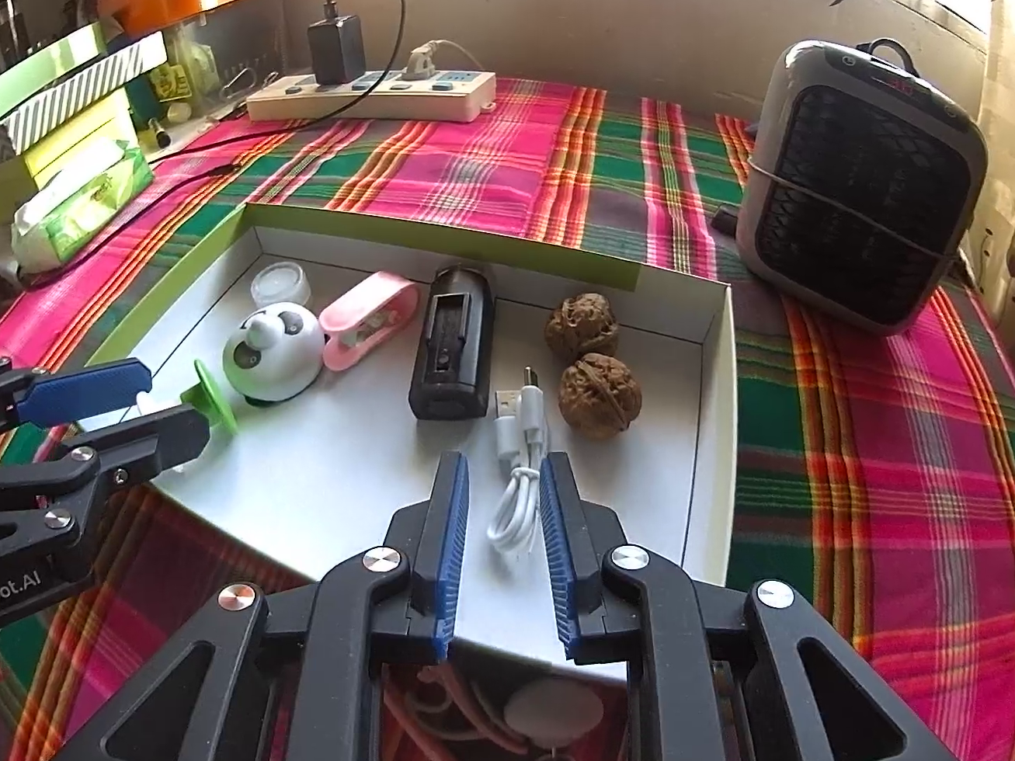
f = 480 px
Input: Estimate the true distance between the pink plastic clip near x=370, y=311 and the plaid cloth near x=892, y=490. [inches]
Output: approx. 9.1 inches
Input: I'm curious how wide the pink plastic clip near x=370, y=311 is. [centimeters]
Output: approx. 2.5 centimeters
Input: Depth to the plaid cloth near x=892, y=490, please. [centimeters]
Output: approx. 14.5 centimeters
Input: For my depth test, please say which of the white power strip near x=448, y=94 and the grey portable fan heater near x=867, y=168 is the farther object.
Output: the white power strip
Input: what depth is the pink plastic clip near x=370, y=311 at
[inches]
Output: approx. 7.0 inches
